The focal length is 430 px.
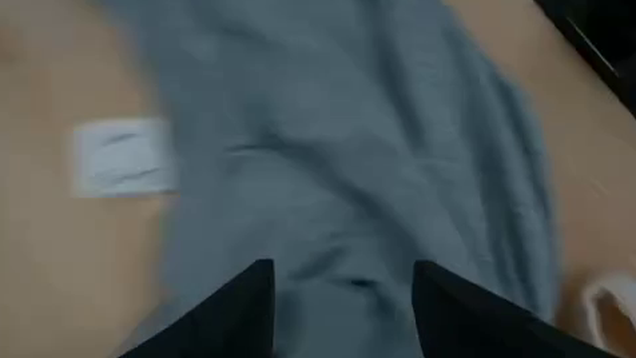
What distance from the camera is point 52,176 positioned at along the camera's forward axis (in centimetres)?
19.6

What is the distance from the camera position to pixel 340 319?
0.645 feet

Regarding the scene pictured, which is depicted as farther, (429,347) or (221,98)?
(221,98)

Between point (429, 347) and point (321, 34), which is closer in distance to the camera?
point (429, 347)

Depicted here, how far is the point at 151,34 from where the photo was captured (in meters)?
0.217

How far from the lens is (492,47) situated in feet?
0.788

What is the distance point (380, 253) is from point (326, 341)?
0.048 metres

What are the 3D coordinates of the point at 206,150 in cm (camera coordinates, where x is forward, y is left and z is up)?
(20.7, 5.3, 1.3)

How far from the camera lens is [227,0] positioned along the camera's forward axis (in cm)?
22.6

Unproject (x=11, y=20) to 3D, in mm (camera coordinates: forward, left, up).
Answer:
(210, 149, 77)

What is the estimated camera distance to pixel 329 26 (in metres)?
0.230

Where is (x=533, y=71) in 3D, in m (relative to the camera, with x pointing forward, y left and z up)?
(0.240, -0.117, 0.058)

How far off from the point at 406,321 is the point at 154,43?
182 mm

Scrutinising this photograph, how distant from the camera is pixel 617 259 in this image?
0.221 meters

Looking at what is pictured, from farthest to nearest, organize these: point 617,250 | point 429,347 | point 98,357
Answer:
point 617,250
point 98,357
point 429,347

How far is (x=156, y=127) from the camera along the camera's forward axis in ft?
0.679

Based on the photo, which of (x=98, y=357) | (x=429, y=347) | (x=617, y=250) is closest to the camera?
(x=429, y=347)

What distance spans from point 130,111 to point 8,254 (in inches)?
3.28

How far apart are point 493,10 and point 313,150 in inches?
5.16

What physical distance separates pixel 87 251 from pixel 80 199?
24 millimetres

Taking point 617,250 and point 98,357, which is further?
point 617,250

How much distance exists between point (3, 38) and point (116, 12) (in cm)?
5.4

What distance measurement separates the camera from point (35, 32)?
8.28 inches
